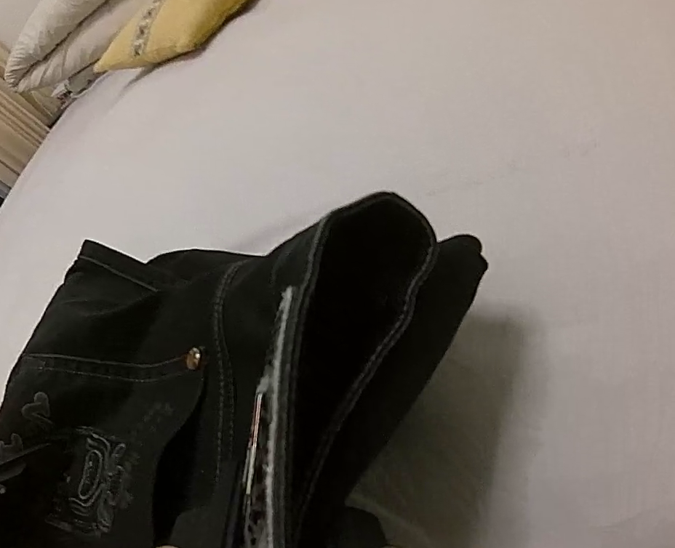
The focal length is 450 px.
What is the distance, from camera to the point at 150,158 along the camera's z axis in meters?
0.498

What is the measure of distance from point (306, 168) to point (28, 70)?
171.9 centimetres

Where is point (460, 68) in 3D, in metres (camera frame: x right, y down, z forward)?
(0.095, -0.157, 0.307)

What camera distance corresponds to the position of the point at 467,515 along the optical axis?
13.5cm

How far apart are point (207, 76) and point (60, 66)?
1191 millimetres

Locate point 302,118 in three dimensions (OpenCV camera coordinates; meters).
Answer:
(-0.025, -0.132, 0.363)

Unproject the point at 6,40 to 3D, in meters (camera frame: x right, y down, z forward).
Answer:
(-1.843, -1.535, 1.890)

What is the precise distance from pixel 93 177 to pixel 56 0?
112.0cm

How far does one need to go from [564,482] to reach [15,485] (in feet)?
0.777

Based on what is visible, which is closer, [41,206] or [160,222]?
[160,222]

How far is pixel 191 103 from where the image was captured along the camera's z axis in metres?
0.544

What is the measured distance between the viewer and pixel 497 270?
0.633ft

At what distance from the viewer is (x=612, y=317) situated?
0.506ft

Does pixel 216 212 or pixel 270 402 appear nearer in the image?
pixel 270 402

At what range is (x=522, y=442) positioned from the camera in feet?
0.469

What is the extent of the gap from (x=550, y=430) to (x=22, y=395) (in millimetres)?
245

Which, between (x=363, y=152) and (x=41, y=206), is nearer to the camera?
(x=363, y=152)

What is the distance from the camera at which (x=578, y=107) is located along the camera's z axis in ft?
0.758

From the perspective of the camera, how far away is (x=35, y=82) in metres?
1.373

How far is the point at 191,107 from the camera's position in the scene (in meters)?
0.534

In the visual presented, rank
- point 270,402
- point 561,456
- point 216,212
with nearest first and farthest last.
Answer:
point 270,402 < point 561,456 < point 216,212

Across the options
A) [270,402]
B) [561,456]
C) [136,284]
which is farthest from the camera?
[136,284]

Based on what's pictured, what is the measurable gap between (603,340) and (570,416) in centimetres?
3.3
